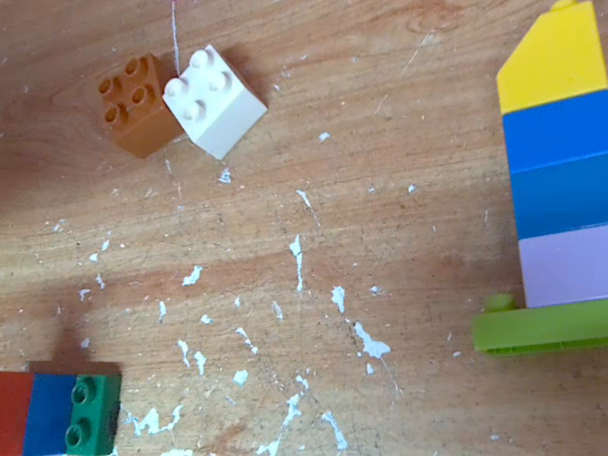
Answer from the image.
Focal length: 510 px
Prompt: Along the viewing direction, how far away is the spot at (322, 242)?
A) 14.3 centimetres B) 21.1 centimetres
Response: B

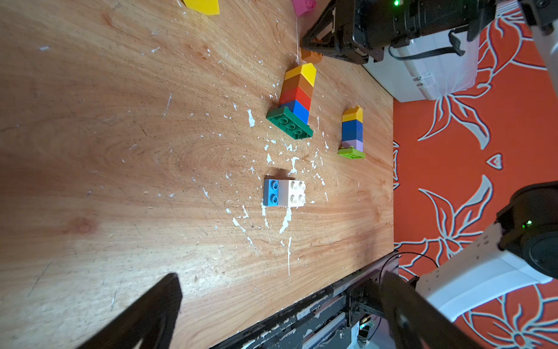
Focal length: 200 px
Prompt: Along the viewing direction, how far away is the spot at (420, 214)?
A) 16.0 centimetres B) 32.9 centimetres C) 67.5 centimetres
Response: C

